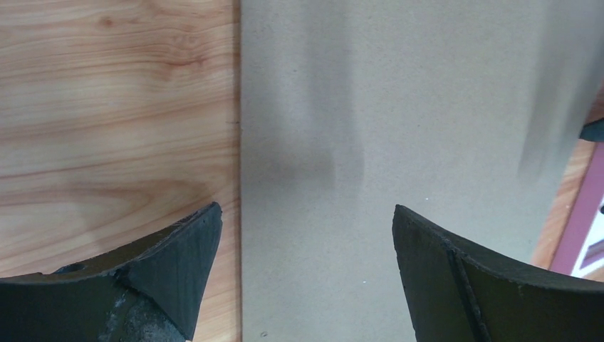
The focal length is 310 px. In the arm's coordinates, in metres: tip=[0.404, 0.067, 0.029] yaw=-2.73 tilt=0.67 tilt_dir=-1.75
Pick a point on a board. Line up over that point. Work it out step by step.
Board: at (120, 67)
Spot straight below the gripper: (289, 194)
Gap right in the picture: about -0.070 m
Gap up in the picture: about 0.064 m
Picture right, in the arm's axes = (cos(yaw), sin(yaw)) = (cos(-2.73), sin(-2.73)) = (-0.916, -0.400)
Picture up, in the arm's axes = (-sin(yaw), cos(yaw)) = (0.400, -0.916)
Move = gap right * picture right + gap up * picture up = -0.070 * (-0.916, -0.400) + 0.064 * (0.400, -0.916) = (0.090, -0.031) m
Target = tip + move = (0.404, 0.067) + (0.090, -0.031) = (0.494, 0.036) m
Length of the move = sqrt(0.090^2 + (-0.031)^2) = 0.095 m
Lined up before the move (within 0.02 m)? 0.095 >= 0.02, so no
